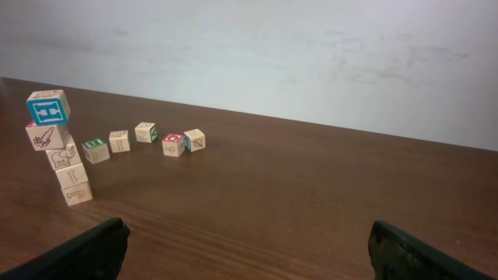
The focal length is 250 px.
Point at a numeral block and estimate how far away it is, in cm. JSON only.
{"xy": [96, 148], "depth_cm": 42.5}
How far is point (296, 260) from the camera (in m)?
0.283
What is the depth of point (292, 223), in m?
0.332
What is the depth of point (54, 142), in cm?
29.7
